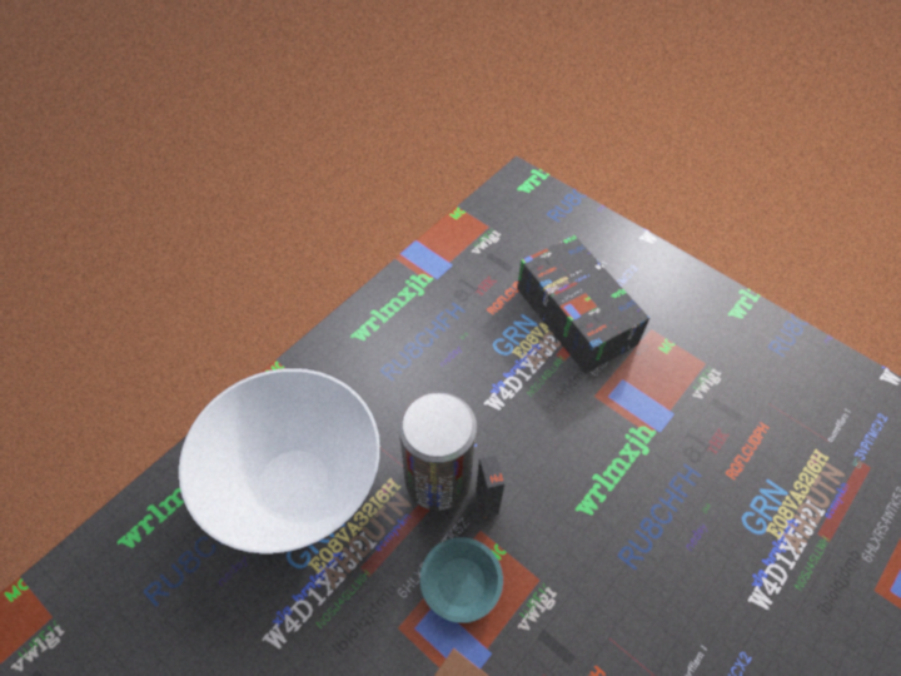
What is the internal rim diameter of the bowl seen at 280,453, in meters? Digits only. 0.174
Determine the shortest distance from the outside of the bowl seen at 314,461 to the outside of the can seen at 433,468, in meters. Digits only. 0.020
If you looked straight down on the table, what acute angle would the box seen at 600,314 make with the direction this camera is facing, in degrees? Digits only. 32
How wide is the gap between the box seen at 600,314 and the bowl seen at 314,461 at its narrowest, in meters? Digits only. 0.235
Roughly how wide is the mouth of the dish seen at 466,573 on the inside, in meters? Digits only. 0.065
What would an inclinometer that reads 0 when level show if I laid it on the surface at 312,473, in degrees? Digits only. 0
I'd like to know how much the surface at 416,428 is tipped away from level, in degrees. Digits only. 0
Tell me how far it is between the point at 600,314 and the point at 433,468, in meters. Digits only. 0.267
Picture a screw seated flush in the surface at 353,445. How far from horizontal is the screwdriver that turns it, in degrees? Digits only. 40
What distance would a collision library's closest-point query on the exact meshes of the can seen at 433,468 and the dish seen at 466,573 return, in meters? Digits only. 0.032
